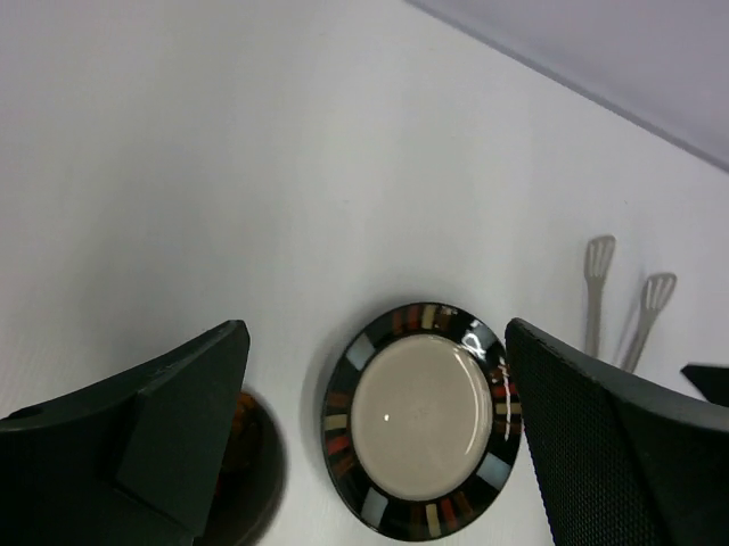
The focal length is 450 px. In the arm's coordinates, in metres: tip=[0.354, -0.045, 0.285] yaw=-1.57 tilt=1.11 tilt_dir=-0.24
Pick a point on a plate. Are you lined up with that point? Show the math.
Plate: at (422, 412)
Where the gripper would land if lowered straight down: (247, 347)
Error right in the picture ≈ 0.172 m
Error up in the picture ≈ -0.063 m
Picture right, in the arm's axes = (cos(yaw), sin(yaw)) = (cos(-1.57), sin(-1.57)) = (0.001, -1.000)
Picture up, in the arm's axes = (-sin(yaw), cos(yaw)) = (1.000, 0.001)
Move = error right × picture right + error up × picture up = 0.172 × (0.001, -1.000) + (-0.063) × (1.000, 0.001) = (-0.063, -0.172) m
Goal = tip + move = (0.354, -0.045) + (-0.063, -0.172) = (0.291, -0.217) m
Distance to move = √((-0.063)² + (-0.172)²) = 0.183 m
Lined up (within 0.02 m)? 0.183 ≥ 0.02, so no
